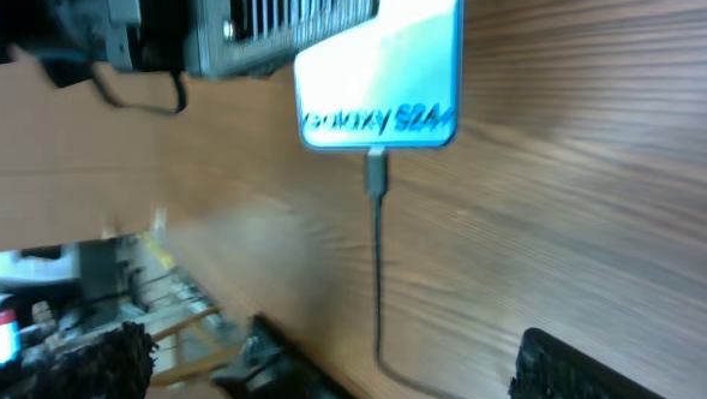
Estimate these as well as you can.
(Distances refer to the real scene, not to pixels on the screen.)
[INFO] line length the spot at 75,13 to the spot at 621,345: 16.0 inches
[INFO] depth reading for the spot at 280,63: 7.0 inches
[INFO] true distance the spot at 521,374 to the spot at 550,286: 10.3 inches
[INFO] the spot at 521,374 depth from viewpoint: 3.8 inches
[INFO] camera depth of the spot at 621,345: 11.7 inches
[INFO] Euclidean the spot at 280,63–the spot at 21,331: 109.5 inches
